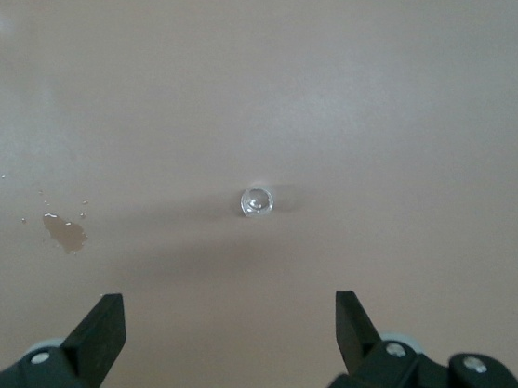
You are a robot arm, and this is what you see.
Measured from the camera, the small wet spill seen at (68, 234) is 0.658 m away.
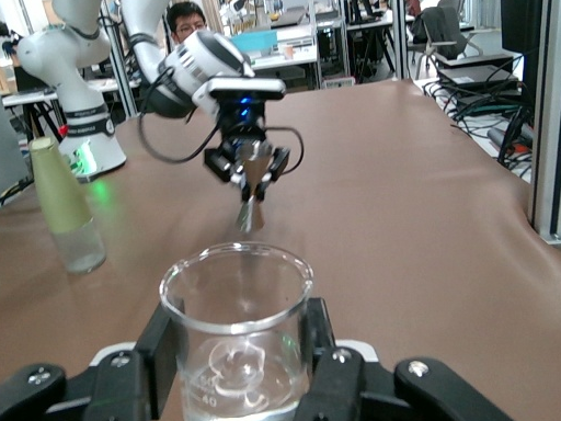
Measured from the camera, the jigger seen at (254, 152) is 0.641 m away.
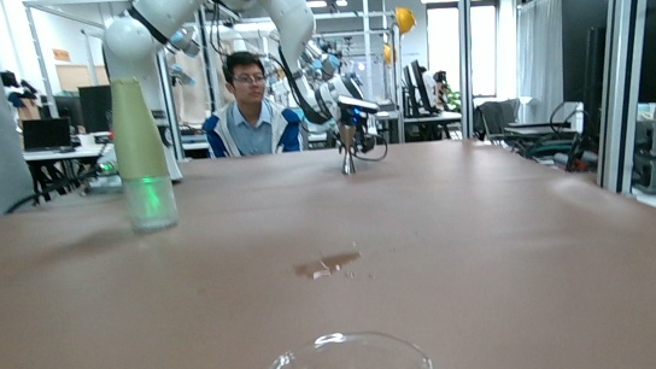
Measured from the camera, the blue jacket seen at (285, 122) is 2.303 m away.
